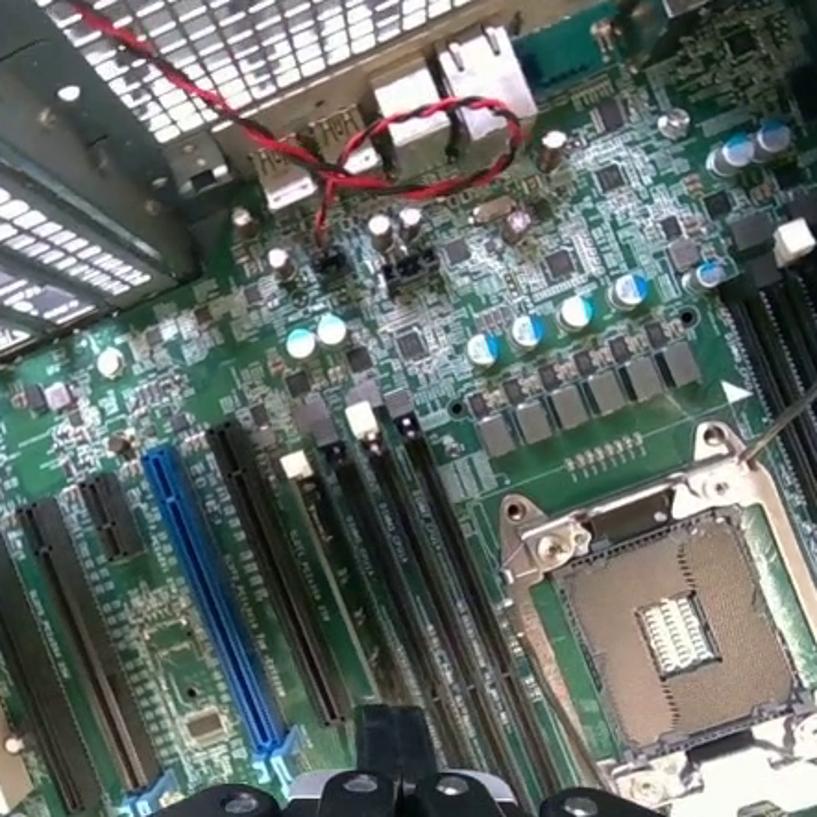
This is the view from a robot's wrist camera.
> To bring the empty processor socket to the green motherboard at pixel x=483, y=350, should the robot move it toward the left or the right side of the image?
Left
> To be placed on the green motherboard at pixel x=483, y=350, does the empty processor socket have to go down or up in the frame?
Up
> Looking at this image, is the empty processor socket narrow enough for a gripper whose fingers open to 0.03m?
No
